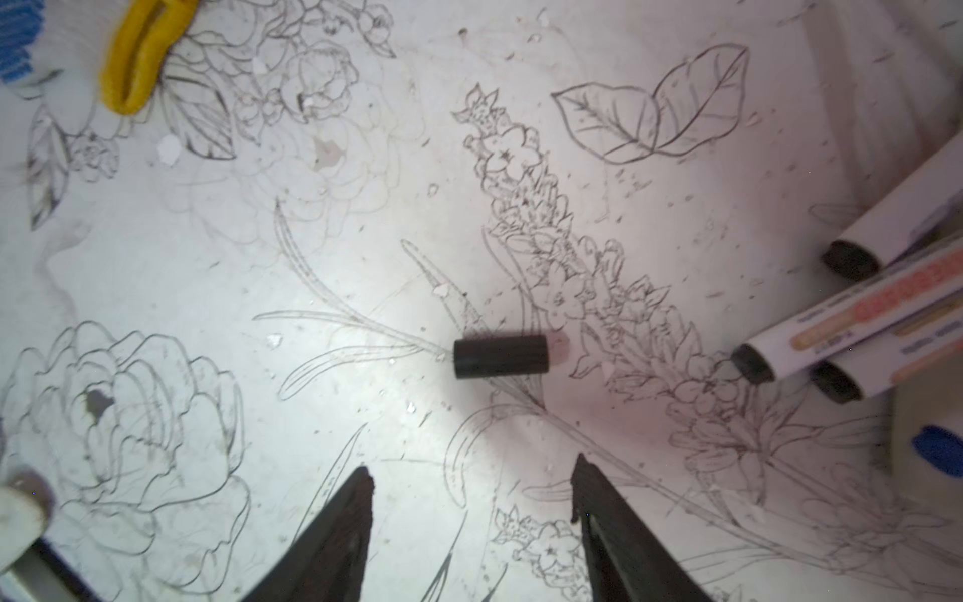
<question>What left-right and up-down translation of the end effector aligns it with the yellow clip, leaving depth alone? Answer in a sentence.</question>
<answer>The end effector points straight at the yellow clip after shifting 5.1 inches to the left and 4.2 inches up.</answer>
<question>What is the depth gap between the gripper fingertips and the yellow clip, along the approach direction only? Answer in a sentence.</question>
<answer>The fingertips would draw even with the yellow clip after a forward move of 4.0 inches.</answer>
